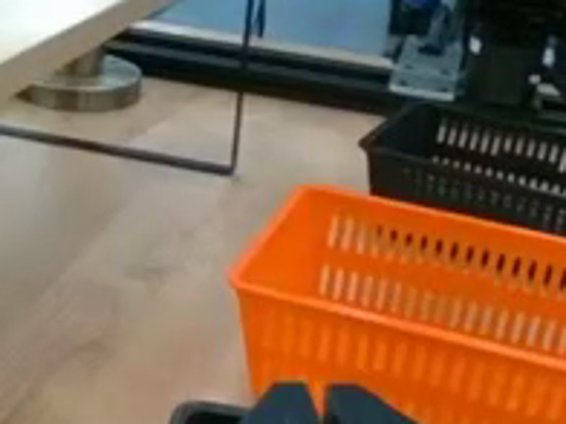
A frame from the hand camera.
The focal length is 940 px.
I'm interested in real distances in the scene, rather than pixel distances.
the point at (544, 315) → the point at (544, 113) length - 14 inches
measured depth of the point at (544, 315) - 17 inches
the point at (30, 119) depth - 26 inches
